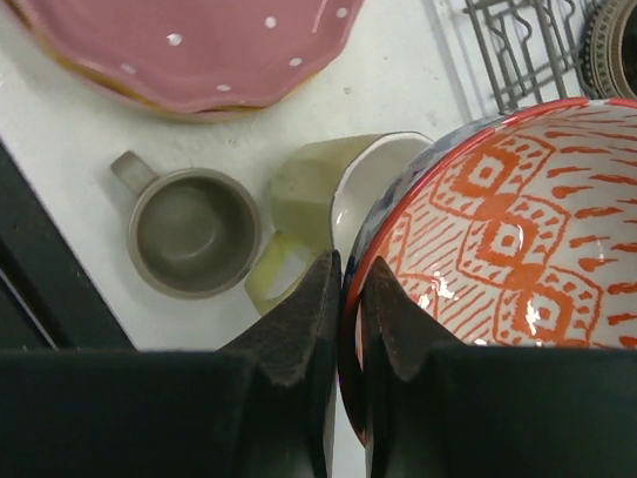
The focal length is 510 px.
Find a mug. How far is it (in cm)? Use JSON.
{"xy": [337, 173], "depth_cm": 23.0}
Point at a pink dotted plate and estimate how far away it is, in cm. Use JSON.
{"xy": [196, 5], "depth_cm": 25.1}
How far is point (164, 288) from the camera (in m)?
0.25
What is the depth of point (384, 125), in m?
0.37
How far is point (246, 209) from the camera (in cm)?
27.1
